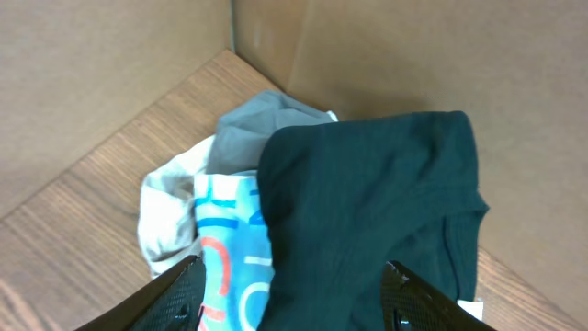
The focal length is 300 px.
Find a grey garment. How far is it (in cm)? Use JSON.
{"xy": [272, 111], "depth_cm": 34.9}
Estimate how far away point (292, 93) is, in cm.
44.1
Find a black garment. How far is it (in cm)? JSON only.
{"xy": [372, 201], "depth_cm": 21.5}
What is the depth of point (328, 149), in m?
0.221
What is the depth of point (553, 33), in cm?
19.4
